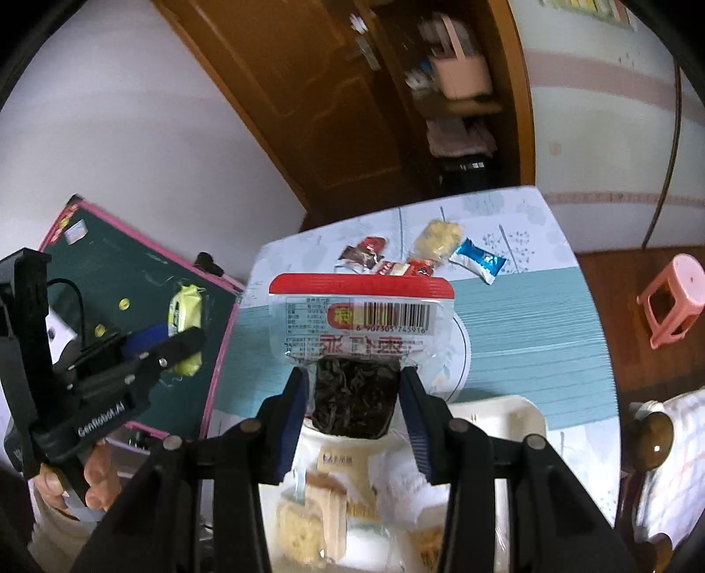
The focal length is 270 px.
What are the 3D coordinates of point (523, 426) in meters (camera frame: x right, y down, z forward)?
(0.187, 0.135, 0.230)

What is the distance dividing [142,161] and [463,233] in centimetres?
113.9

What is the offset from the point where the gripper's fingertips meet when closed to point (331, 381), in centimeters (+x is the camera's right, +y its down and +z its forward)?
(-1.1, -0.2, -1.3)

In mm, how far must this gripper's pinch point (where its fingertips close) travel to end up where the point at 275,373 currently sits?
347

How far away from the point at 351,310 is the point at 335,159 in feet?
5.20

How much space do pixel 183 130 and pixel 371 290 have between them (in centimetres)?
133.0

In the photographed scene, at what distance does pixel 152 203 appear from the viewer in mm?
780

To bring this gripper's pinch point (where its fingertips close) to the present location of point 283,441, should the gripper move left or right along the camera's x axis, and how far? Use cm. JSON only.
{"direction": "left", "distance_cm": 2.2}

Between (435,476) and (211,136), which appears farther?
(211,136)

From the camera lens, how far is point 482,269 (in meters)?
0.36

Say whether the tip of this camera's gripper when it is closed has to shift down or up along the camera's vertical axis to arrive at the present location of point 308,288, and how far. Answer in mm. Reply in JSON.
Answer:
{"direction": "up", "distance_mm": 43}

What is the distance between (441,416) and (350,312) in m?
0.06

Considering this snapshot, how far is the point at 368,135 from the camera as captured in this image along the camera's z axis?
4.172ft

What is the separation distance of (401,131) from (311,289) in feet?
4.80

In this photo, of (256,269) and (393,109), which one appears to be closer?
(256,269)

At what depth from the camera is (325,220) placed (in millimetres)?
1764

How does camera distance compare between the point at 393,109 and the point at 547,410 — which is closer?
the point at 547,410

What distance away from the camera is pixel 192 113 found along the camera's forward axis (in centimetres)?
88.2

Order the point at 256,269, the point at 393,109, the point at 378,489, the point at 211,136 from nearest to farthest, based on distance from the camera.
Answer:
the point at 378,489
the point at 256,269
the point at 211,136
the point at 393,109

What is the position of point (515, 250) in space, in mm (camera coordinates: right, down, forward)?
(259, -85, 369)

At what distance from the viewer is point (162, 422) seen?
536 millimetres

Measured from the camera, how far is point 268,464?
62 mm

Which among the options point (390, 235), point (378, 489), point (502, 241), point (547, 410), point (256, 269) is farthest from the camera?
point (256, 269)

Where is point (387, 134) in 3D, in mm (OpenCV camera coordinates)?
(189, -918, 1255)

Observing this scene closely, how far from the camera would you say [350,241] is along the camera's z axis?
1.749ft

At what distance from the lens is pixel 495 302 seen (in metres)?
0.34

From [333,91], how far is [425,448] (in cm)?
149.8
